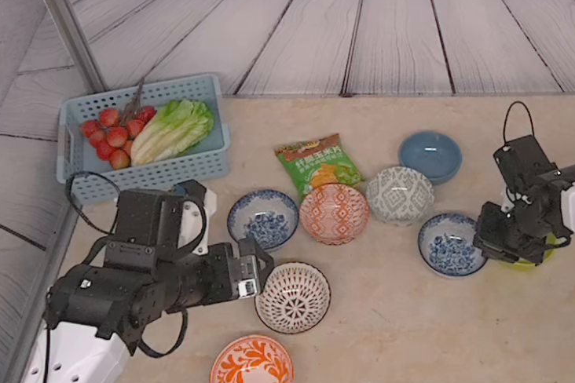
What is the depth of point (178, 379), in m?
0.871
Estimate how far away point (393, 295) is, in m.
0.961
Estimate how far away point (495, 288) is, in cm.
95.1
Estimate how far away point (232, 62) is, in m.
1.216
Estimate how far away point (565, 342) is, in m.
0.904
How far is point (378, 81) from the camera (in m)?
1.253
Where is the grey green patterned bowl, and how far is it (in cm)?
(400, 195), 106.3 cm
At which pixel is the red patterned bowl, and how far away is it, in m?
(331, 213), 1.037 m
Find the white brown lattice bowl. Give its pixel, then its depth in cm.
(293, 299), 93.0 cm
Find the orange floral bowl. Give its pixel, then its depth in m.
(250, 377), 0.854 m
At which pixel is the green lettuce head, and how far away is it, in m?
(179, 125), 1.106 m
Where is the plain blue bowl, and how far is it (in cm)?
(436, 155), 110.2 cm
